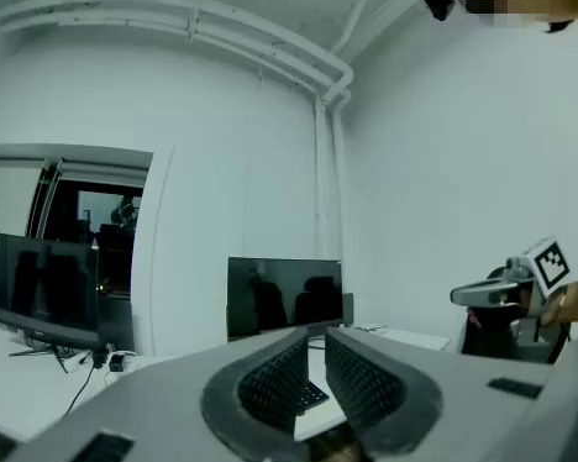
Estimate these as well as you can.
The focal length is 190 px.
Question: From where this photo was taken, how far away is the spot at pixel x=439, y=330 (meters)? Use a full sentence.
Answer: Looking through the camera, the spot at pixel x=439, y=330 is about 0.79 m away.

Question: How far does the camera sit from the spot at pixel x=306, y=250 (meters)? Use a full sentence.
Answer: The spot at pixel x=306, y=250 is at a depth of 1.22 m.

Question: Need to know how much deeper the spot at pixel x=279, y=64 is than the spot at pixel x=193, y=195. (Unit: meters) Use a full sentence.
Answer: The depth gap between the spot at pixel x=193, y=195 and the farther spot at pixel x=279, y=64 is 0.35 m.

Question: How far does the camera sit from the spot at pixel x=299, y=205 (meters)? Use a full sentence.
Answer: The photo places the spot at pixel x=299, y=205 at a depth of 1.27 m.

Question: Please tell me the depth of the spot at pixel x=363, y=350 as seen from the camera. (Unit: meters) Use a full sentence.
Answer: The spot at pixel x=363, y=350 appears at a camera distance of 0.07 m.

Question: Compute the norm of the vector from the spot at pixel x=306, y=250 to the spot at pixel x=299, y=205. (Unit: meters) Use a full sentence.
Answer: The real-world distance between the spot at pixel x=306, y=250 and the spot at pixel x=299, y=205 is approximately 0.31 m.

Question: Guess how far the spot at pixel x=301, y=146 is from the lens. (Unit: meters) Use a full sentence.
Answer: The distance between the lens and the spot at pixel x=301, y=146 is 1.39 m.

